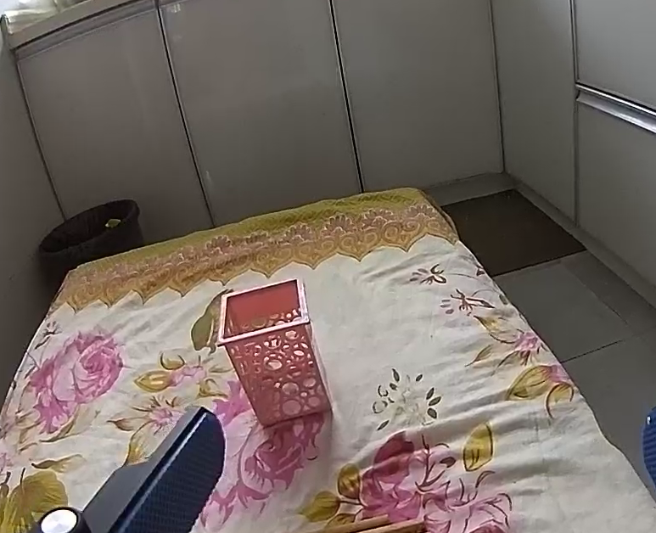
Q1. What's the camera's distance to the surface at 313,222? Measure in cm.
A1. 78 cm.

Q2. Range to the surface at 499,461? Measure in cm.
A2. 36 cm.

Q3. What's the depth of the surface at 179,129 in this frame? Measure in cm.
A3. 122 cm.

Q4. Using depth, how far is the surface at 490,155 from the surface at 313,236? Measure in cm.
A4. 82 cm.

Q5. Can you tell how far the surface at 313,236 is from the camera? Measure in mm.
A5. 747 mm.

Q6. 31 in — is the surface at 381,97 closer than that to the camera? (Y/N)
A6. N.

